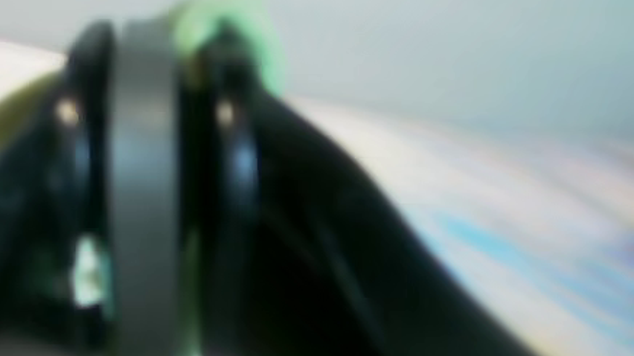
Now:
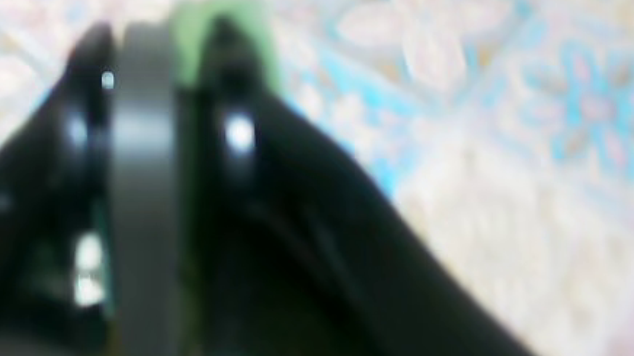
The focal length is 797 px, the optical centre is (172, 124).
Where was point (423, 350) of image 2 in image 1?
on the gripper
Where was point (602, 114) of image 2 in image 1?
out of view
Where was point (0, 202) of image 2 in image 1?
on the gripper
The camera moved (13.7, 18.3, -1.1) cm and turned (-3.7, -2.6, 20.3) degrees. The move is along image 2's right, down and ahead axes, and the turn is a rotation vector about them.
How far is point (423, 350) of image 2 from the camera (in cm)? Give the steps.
Same point in image 1: it moves with the camera, so can't triangulate
Estimated depth ≈ 6.4 cm
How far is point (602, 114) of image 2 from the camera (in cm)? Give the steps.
Same point in image 1: out of view, so can't triangulate
Estimated depth ≈ 33.5 cm
